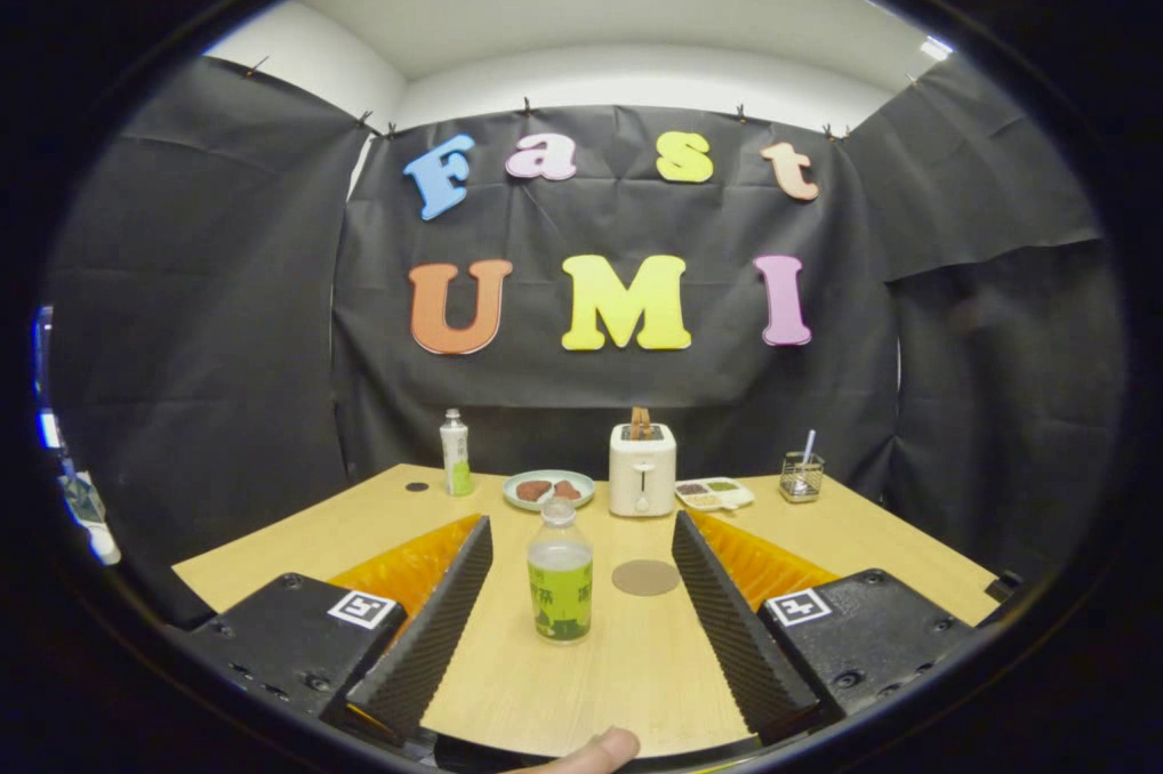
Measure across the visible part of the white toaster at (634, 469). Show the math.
True size ≈ 11.8 cm
Edges: (609, 469), (675, 469)
Size in pixels = 675 - 609 = 66 px
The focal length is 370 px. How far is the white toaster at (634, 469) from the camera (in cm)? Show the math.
Depth = focal length · true size / size in pixels = 370 · 11.8 / 66 = 66.2 cm
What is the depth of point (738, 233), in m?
0.970
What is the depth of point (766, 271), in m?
0.945
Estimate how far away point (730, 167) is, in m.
0.994
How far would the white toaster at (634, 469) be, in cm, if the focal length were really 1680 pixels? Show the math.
Depth = focal length · true size / size in pixels = 1680 · 11.8 / 66 = 300.4 cm
